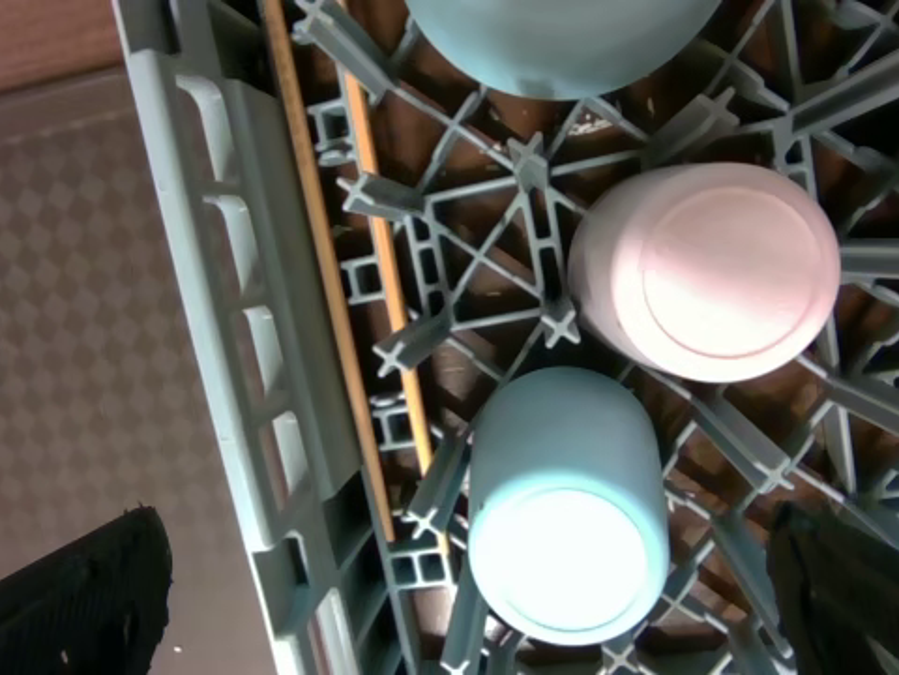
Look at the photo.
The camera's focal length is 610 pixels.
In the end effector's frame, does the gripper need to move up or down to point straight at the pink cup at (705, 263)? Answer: up
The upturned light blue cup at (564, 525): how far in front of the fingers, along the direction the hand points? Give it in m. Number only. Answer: 0.060
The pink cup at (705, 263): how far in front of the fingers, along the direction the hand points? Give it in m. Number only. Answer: 0.077
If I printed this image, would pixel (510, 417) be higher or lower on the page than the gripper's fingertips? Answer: higher
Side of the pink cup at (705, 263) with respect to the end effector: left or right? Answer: right
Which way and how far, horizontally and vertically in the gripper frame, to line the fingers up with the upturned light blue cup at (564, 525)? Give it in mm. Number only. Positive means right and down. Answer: [30, 48]
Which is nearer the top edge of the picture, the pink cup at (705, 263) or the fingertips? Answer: the pink cup at (705, 263)
